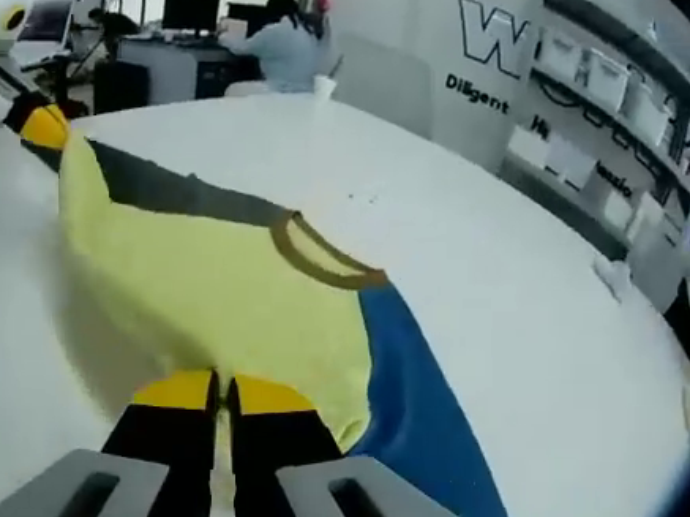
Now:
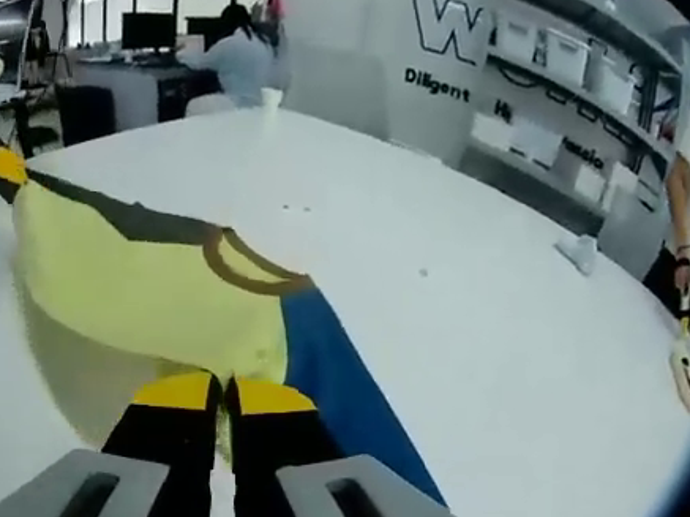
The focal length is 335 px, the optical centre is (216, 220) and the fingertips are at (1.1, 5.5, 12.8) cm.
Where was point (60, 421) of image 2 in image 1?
[86, 408]
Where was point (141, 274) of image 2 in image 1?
[203, 253]
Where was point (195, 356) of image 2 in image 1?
[265, 348]
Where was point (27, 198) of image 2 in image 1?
[71, 163]
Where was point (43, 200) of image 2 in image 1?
[90, 165]
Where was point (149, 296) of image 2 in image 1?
[214, 280]
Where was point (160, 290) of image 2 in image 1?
[226, 274]
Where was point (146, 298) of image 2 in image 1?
[211, 282]
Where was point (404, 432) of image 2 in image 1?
[482, 454]
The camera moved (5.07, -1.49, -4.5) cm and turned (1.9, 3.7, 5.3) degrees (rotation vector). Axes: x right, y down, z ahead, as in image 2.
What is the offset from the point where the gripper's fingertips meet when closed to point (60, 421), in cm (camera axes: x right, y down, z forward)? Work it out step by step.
In image 1: (86, 408)
Lens distortion: too large to triangulate
Depth ≈ 20.4 cm
Right of the camera ≈ -12.0 cm
Down from the camera ≈ 15.5 cm
From the fingertips = (right, down, depth) - fingertips = (-12.0, 15.5, 20.4) - (1.1, 5.5, 12.8) = (-13.1, 10.0, 7.6) cm
Between the fingers? no
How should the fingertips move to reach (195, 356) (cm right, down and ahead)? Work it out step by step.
In image 1: (265, 348)
Lens distortion: too large to triangulate
Depth ≈ 26.0 cm
Right of the camera ≈ -1.8 cm
Down from the camera ≈ 11.2 cm
From the fingertips = (right, down, depth) - fingertips = (-1.8, 11.2, 26.0) - (1.1, 5.5, 12.8) = (-2.9, 5.7, 13.2) cm
Between the fingers? no
